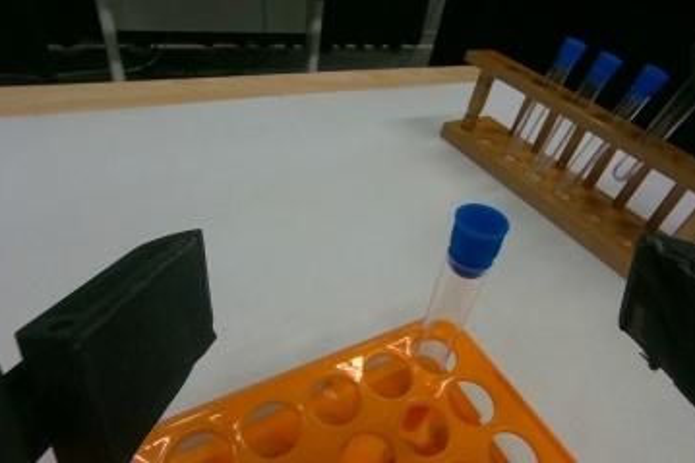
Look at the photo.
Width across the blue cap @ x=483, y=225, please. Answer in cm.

~1.4 cm

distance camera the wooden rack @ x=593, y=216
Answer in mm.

~339 mm

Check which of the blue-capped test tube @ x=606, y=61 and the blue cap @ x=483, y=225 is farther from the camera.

the blue-capped test tube

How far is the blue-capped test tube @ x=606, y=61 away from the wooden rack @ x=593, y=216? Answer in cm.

~11.7 cm

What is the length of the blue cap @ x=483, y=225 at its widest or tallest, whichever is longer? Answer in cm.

~2.1 cm

